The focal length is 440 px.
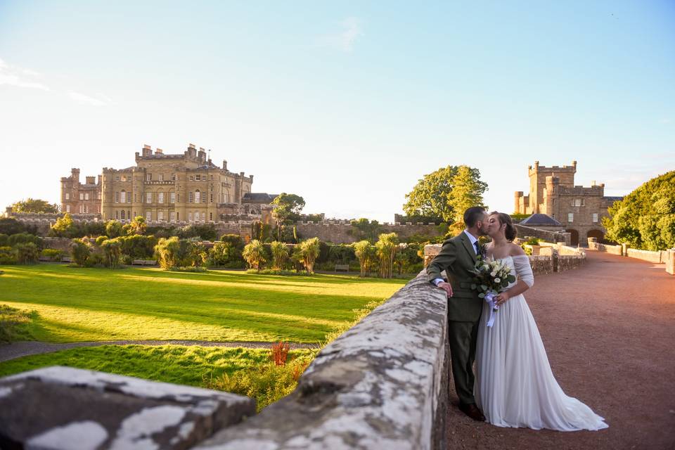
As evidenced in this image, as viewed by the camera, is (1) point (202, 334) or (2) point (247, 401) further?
(1) point (202, 334)

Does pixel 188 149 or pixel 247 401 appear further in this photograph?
pixel 188 149

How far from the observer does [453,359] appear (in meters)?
4.33

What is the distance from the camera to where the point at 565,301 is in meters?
11.2

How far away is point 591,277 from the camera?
16922mm

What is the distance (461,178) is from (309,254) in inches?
932

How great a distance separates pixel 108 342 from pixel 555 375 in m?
10.1

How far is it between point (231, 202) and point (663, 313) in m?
68.2

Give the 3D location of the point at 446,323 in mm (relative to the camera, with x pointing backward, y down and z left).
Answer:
(-3947, 893, -982)

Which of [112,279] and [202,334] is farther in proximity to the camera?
[112,279]

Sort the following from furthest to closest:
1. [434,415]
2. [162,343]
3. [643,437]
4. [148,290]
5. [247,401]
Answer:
[148,290] > [162,343] > [643,437] > [434,415] > [247,401]

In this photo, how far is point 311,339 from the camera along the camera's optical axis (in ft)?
35.8

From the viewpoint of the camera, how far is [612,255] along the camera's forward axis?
3294cm

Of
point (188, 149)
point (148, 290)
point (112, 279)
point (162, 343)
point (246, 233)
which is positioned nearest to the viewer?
point (162, 343)

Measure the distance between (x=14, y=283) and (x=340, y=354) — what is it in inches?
1037

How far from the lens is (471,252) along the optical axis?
4504 mm

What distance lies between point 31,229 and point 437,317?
59.8 meters

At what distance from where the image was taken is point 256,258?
108 ft

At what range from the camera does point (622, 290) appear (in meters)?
13.2

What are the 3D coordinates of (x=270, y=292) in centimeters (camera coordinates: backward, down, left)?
(-2036, 316, 313)

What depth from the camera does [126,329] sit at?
40.3 ft

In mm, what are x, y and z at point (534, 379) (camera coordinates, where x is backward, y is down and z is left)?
(-4238, 1499, -1908)

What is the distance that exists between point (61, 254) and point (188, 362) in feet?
116
